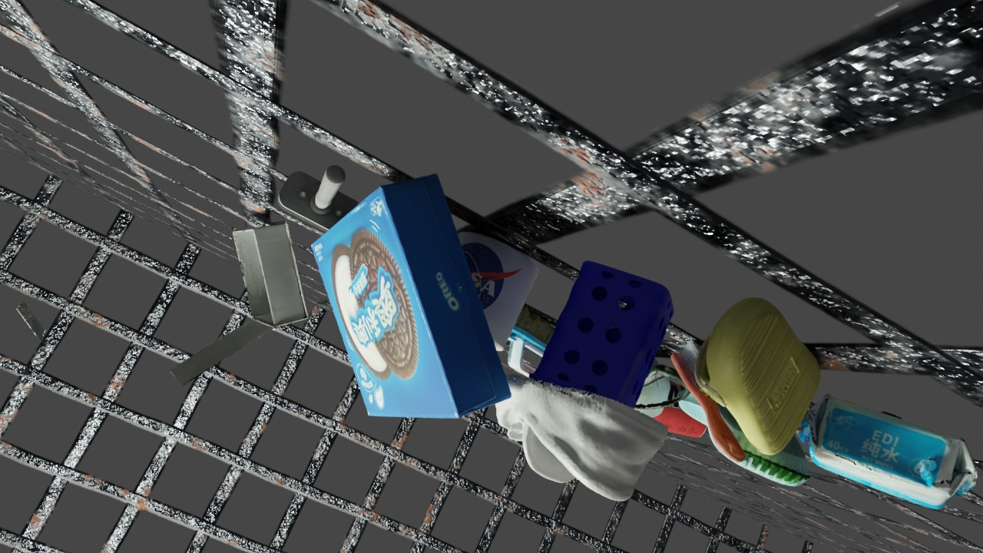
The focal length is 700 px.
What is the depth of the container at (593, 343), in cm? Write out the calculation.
Edges: (632, 274), (584, 391)
Actual size parallel to the image plane ≈ 11.1 cm
Apparent size = sqrt((632 - 584)^2 + (391 - 274)^2) = 126 px
Depth = focal length * actual size / apparent size = 700 * 11.1 / 126 = 61.7 cm
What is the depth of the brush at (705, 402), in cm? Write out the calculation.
Edges: (676, 353), (737, 462)
Actual size parallel to the image plane ≈ 11.3 cm
Apparent size = sqrt((737 - 676)^2 + (462 - 353)^2) = 125 px
Depth = focal length * actual size / apparent size = 700 * 11.3 / 125 = 63.3 cm
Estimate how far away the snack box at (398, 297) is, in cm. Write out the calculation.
Edges: (375, 189), (452, 418)
Actual size parallel to the image plane ≈ 22.7 cm
Apparent size = sqrt((452 - 375)^2 + (418 - 189)^2) = 242 px
Depth = focal length * actual size / apparent size = 700 * 22.7 / 242 = 65.7 cm
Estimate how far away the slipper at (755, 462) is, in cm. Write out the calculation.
Edges: (679, 407), (807, 460)
Actual size parallel to the image plane ≈ 14.3 cm
Apparent size = sqrt((807 - 679)^2 + (460 - 407)^2) = 139 px
Depth = focal length * actual size / apparent size = 700 * 14.3 / 139 = 72.0 cm
